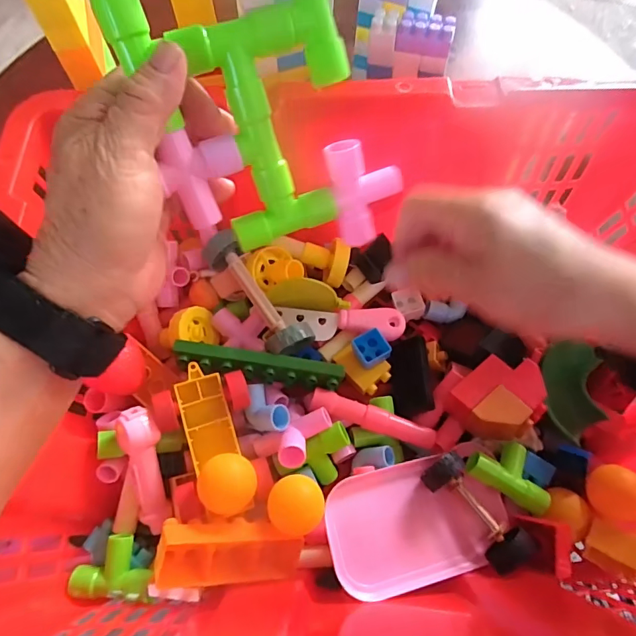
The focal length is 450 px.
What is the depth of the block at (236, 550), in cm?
28.6
